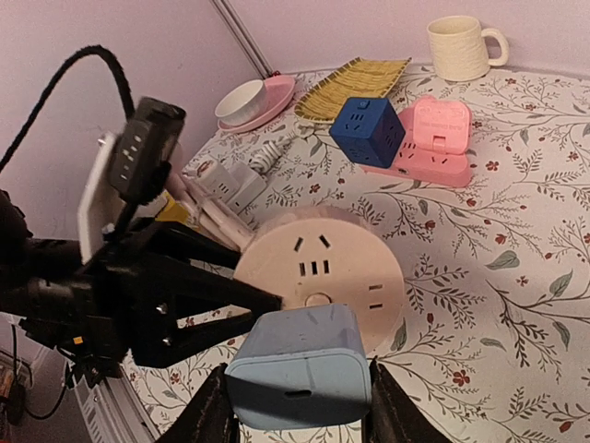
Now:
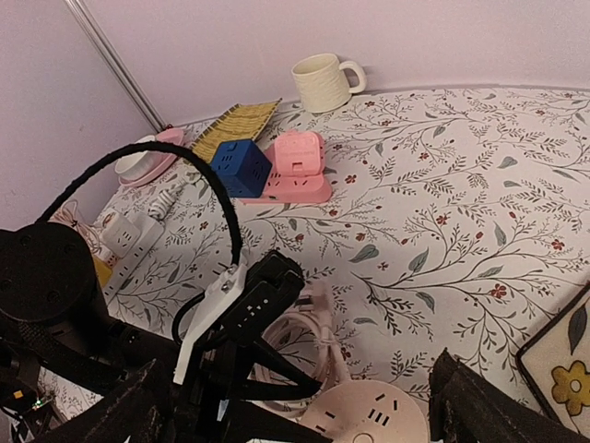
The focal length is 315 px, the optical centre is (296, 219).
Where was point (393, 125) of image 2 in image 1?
[538, 112]
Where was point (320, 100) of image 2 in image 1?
[457, 66]
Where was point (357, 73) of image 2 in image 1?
[500, 43]
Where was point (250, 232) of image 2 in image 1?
[370, 206]
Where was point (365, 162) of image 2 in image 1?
[509, 149]
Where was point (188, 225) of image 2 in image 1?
[295, 185]
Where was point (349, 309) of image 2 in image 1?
[478, 325]
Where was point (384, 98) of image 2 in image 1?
[527, 78]
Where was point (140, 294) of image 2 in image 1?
hidden
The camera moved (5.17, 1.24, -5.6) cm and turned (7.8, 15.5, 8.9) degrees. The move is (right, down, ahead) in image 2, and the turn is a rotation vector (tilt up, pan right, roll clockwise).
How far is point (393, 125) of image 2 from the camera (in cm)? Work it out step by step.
In image 1: (538, 112)
Lens distortion: too large to triangulate
Estimated depth ≈ 46.5 cm
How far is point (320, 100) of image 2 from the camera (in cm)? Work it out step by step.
In image 1: (457, 66)
Lens distortion: too large to triangulate
Estimated depth ≈ 54.1 cm
